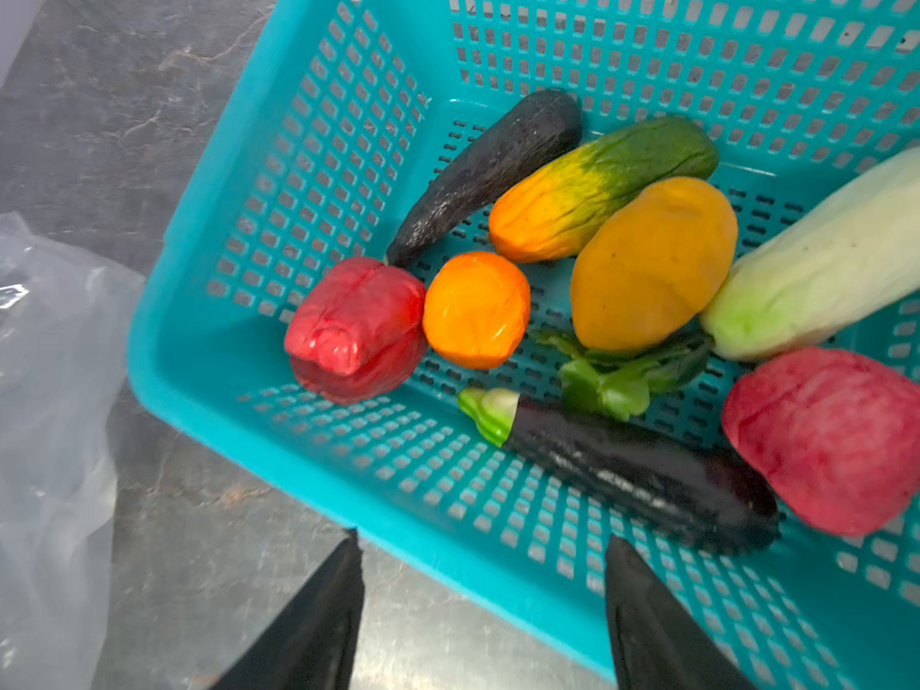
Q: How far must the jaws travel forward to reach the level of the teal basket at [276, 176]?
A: 0.15 meters
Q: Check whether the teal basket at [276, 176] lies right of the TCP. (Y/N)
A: N
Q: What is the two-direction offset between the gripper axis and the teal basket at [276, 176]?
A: 0.10 meters left / 0.06 meters up
